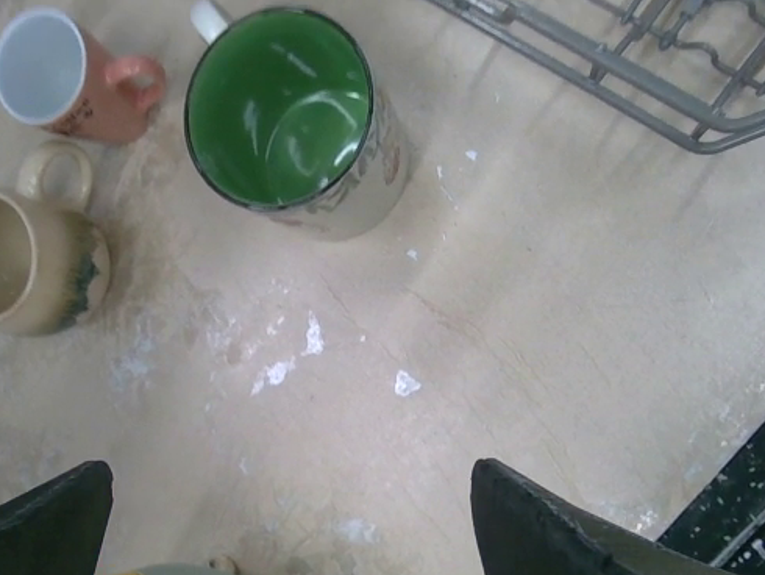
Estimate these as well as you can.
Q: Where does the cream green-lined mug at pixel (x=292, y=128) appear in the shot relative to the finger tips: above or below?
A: above
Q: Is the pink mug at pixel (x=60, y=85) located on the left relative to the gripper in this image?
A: yes
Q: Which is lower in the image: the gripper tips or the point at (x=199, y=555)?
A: the point at (x=199, y=555)
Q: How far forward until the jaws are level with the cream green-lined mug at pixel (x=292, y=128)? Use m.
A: 0.309 metres
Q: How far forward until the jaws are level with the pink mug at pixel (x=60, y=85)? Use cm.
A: 32.3 centimetres
